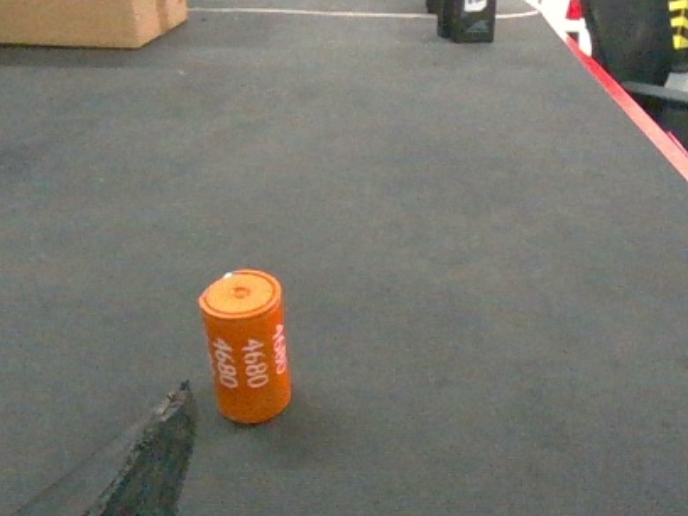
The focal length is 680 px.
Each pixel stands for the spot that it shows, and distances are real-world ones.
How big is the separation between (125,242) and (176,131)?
0.283 meters

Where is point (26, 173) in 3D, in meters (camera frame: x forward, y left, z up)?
(0.731, 0.330, 0.088)

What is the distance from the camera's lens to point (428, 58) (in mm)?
1144

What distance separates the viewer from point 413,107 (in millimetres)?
923

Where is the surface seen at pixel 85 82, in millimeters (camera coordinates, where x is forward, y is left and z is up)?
(1015, 375, 256)

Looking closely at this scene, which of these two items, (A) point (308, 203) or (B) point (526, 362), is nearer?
(B) point (526, 362)

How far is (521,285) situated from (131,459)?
0.478 m

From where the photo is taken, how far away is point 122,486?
8.1 centimetres

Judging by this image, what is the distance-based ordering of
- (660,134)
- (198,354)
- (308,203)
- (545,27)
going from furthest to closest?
(545,27) > (660,134) > (308,203) > (198,354)

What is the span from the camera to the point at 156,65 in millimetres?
1101

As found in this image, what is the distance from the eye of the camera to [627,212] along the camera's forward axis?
2.122 ft

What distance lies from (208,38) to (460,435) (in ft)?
3.452

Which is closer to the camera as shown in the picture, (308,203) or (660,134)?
(308,203)

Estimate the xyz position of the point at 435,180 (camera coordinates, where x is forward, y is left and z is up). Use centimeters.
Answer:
(71.3, -9.7, 8.2)

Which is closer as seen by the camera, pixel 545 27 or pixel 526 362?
pixel 526 362

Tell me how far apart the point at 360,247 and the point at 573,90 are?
0.569m

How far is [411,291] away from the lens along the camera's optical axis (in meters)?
0.522

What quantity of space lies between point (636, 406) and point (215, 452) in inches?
9.96

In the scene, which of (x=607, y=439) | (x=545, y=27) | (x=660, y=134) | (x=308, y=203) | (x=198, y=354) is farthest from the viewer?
(x=545, y=27)

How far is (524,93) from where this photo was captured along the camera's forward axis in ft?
3.206

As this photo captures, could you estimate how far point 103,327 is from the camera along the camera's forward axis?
487mm

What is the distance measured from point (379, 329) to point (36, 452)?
0.225 m

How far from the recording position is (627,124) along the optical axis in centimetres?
87.2
